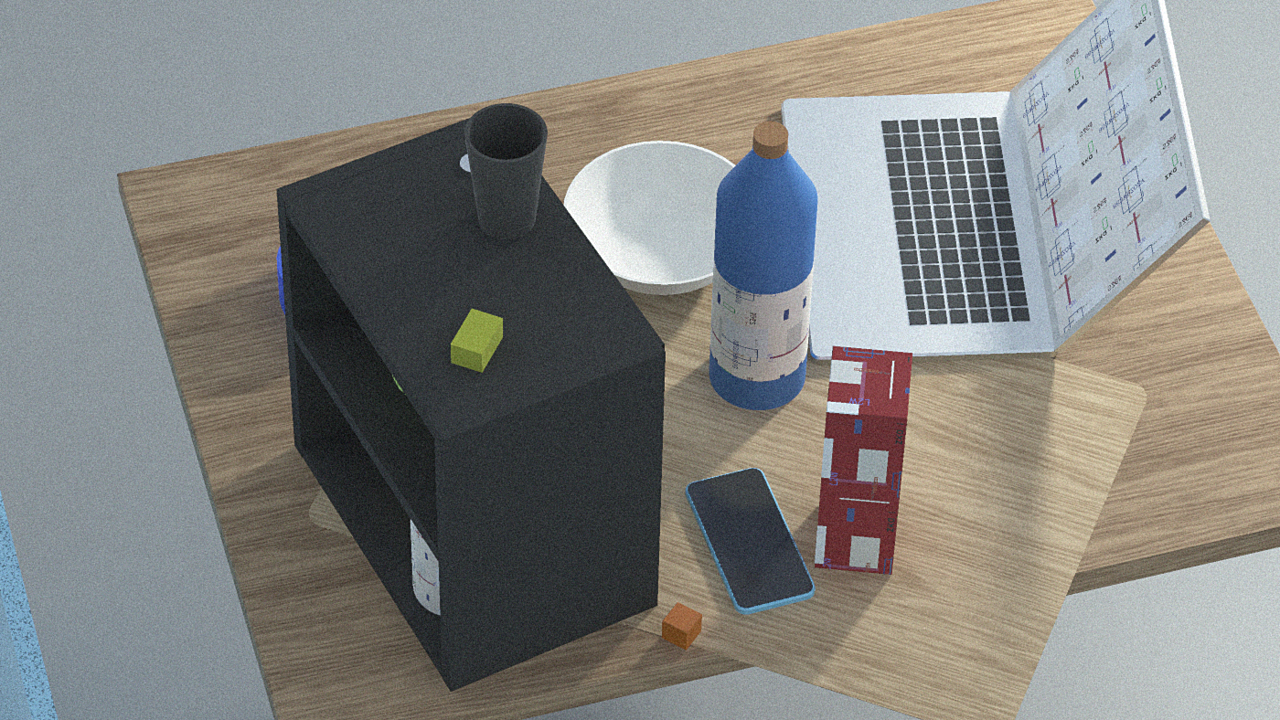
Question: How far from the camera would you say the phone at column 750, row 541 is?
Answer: 3.63 m.

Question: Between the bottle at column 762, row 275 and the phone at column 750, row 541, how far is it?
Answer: It's about 0.23 m.

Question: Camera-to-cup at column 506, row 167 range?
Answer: Around 3.35 m.

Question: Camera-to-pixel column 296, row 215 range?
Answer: Maybe 3.44 m.

